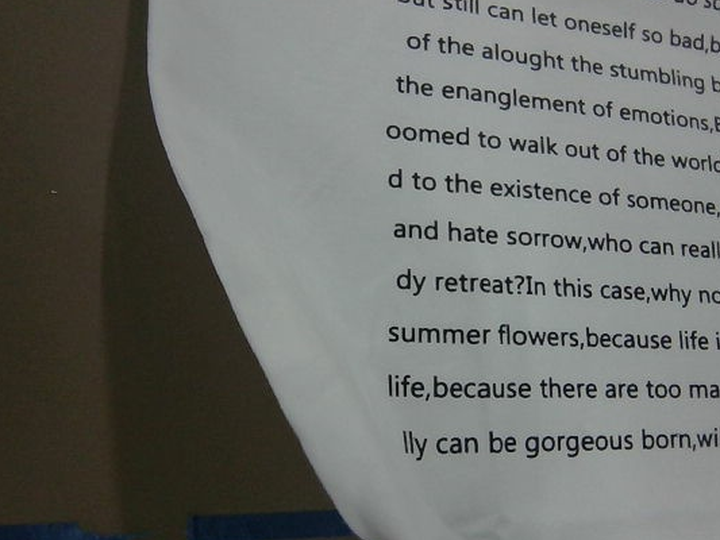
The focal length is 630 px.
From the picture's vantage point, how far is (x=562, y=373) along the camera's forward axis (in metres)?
0.273

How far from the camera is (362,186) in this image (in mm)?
271

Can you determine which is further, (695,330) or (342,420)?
(695,330)

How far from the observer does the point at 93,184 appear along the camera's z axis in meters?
0.248

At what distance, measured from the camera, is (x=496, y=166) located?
28.6 centimetres

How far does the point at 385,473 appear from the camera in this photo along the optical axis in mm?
212

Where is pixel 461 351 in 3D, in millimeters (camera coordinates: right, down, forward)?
(43, 35, 266)

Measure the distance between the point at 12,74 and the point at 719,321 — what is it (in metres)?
0.329

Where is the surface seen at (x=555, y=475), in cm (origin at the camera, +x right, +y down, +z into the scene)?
(8.3, 8.7, 26.3)

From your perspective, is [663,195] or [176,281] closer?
[176,281]

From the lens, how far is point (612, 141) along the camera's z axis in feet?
0.994

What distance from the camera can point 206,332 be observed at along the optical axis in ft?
0.809

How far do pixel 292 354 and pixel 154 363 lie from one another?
0.184 feet

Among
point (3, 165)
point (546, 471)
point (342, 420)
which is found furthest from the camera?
point (546, 471)

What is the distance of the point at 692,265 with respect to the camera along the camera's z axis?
30.0 cm

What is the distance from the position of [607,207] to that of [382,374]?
0.447 ft

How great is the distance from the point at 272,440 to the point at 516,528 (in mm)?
106

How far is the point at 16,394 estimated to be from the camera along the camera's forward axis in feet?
0.752

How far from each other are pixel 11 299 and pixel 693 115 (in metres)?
0.323

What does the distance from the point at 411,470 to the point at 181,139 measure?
0.162 m

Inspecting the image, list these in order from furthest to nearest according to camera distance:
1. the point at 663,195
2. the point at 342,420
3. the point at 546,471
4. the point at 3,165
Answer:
the point at 663,195, the point at 546,471, the point at 3,165, the point at 342,420

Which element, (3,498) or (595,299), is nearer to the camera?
(3,498)

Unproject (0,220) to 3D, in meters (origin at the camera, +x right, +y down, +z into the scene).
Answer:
(-0.134, -0.018, 0.239)
